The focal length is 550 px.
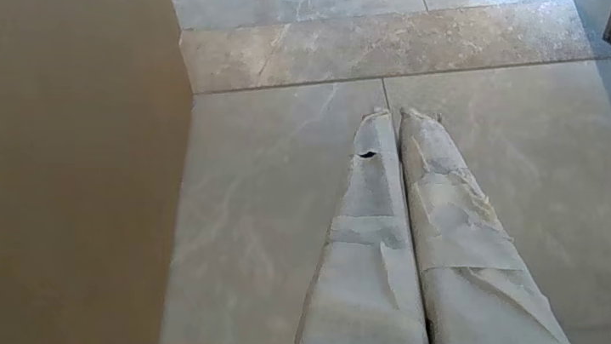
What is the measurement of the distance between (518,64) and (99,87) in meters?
0.89

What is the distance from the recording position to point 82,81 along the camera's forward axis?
2.091ft

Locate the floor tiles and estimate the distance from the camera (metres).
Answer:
(534, 197), 0.927 metres

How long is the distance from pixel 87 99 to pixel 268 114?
518 mm

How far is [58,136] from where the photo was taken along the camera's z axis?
0.56 meters

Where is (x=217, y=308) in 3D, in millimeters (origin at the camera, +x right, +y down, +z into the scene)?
(-130, 204, 841)

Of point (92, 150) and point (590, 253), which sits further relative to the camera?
point (590, 253)

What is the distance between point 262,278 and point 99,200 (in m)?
0.30

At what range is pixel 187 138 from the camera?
109.0 centimetres

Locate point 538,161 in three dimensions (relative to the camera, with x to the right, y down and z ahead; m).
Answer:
(0.430, -0.020, 0.980)

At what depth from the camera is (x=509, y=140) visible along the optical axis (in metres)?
1.02

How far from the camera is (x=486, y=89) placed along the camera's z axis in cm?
112.9

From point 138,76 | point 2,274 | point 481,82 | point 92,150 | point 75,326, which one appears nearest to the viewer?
point 2,274

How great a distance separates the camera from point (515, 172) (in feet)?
3.18

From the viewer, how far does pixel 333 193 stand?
3.180ft

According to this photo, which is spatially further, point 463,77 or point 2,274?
point 463,77

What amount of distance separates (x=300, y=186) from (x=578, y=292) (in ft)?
1.59

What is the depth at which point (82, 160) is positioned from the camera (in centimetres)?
61.8
